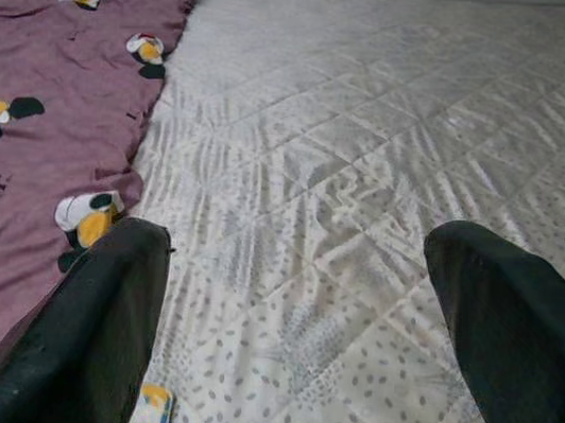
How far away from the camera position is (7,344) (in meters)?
0.06

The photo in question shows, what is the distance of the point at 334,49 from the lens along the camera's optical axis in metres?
0.90

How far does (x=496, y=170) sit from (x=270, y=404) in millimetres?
478

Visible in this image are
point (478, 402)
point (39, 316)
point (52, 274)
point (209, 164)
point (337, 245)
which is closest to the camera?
point (39, 316)

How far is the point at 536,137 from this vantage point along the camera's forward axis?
719 mm

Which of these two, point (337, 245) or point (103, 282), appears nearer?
point (103, 282)

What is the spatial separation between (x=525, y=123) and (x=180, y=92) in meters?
0.59

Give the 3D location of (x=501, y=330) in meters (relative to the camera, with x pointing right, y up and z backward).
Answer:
(0.037, -0.020, -0.075)

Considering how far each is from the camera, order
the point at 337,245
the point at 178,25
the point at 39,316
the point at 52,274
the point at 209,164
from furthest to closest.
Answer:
1. the point at 178,25
2. the point at 209,164
3. the point at 337,245
4. the point at 52,274
5. the point at 39,316

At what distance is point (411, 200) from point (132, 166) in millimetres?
377

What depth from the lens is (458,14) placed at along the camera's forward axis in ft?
3.63

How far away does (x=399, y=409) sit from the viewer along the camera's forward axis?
1.238 feet

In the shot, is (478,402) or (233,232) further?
(233,232)

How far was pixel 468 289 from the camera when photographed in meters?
0.09

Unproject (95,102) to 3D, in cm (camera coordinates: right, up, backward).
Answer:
(-29.0, 16.9, -65.7)

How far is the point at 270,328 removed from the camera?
1.390 ft

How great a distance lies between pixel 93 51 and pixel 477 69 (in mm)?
740

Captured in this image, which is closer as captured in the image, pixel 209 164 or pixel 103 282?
pixel 103 282

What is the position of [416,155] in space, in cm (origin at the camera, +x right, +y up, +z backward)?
(19.9, 8.3, -65.2)

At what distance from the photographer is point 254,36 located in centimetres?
91.4

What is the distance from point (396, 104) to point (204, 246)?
45.1cm

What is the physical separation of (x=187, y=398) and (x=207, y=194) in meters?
0.26

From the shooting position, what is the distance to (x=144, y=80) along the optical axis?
72.6cm
